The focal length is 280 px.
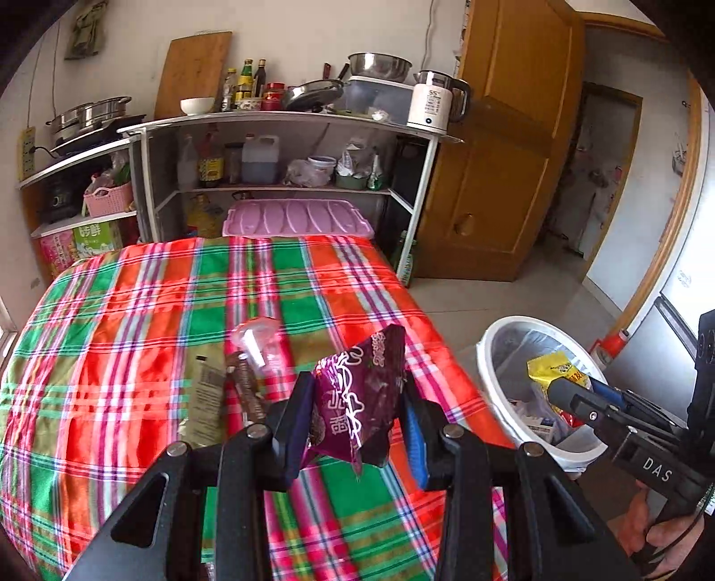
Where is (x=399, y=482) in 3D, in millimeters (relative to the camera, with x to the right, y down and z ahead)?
(34, 130, 172)

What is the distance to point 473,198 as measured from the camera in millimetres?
1125

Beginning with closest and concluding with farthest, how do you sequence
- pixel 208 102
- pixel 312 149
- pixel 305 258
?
pixel 305 258, pixel 208 102, pixel 312 149

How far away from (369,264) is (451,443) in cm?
34.5

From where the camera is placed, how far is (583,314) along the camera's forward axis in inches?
57.26

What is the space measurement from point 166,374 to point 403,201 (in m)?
1.070

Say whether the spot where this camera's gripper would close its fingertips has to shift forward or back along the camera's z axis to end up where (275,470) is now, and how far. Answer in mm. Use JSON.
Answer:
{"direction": "back", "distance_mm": 68}

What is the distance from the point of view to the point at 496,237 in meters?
1.288

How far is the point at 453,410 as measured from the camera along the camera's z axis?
23.0cm

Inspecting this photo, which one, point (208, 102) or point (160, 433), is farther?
point (208, 102)

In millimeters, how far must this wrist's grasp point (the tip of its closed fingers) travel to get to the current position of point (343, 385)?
38

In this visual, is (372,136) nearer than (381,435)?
No

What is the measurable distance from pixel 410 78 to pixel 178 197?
3.722 ft

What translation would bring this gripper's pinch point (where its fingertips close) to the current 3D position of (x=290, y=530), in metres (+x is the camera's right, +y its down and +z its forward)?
(-0.041, 0.113, 0.003)

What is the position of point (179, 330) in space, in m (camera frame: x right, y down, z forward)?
(-0.183, 0.025, 0.247)

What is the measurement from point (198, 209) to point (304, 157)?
542 mm

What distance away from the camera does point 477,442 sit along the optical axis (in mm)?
67

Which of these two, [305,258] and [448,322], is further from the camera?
[448,322]

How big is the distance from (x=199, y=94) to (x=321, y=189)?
0.721 meters

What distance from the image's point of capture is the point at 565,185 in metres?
2.078

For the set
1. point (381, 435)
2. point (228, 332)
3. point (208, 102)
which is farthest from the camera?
point (208, 102)

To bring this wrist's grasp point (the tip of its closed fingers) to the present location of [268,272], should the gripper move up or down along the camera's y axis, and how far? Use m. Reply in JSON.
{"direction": "up", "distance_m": 0.081}

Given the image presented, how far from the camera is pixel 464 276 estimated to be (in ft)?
4.642

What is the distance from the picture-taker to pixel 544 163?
102.4 centimetres

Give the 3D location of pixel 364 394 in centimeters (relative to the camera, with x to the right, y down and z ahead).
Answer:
(0.4, 3.0, 9.1)

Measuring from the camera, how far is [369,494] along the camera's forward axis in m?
0.164

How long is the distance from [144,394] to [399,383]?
22.3 cm
